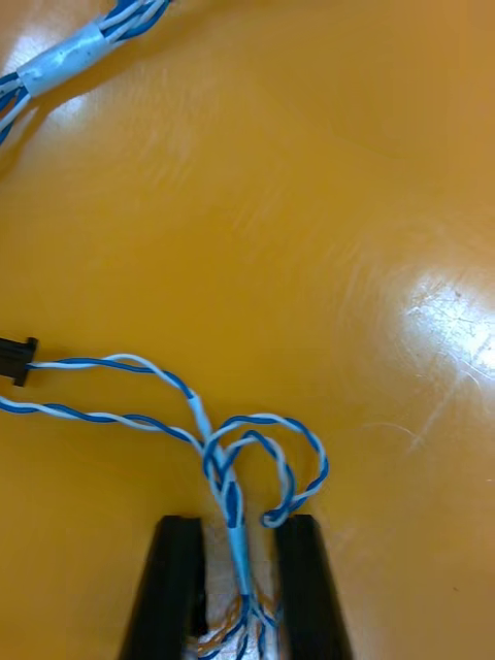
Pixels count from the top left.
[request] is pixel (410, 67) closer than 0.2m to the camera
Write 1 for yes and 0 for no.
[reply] 1
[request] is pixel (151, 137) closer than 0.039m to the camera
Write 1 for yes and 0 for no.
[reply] 0
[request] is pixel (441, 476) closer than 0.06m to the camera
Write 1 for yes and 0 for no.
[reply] 0
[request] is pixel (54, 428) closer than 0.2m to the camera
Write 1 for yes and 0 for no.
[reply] 1
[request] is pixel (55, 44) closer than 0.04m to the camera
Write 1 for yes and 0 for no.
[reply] 0
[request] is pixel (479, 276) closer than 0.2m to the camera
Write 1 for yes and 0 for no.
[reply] 1
